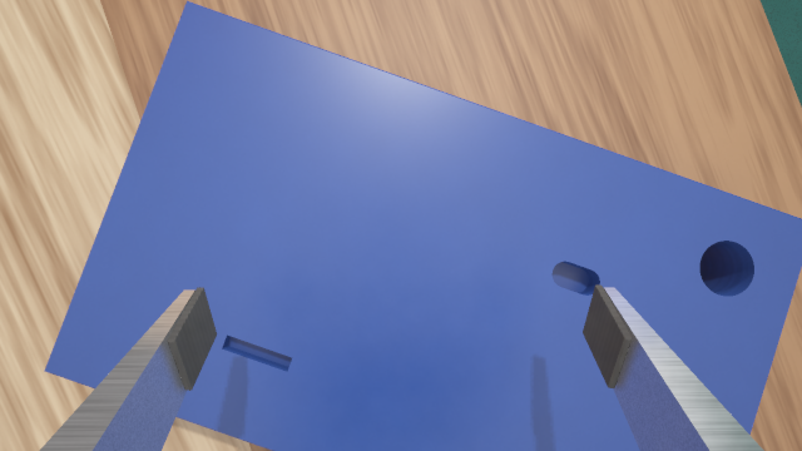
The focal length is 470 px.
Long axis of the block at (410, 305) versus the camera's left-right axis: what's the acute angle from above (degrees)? Approx. 19 degrees.
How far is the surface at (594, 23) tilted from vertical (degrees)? Approx. 90 degrees.
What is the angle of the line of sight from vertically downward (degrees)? Approx. 3 degrees.
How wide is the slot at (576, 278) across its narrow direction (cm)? Approx. 0.8 cm.
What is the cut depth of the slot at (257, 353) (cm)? Approx. 0.5 cm.
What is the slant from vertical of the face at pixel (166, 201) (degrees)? Approx. 90 degrees.
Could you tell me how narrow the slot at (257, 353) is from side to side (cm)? Approx. 0.5 cm.
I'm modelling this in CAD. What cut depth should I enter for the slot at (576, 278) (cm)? Approx. 0.8 cm.
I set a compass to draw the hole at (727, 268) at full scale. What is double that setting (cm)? Approx. 1.8 cm.
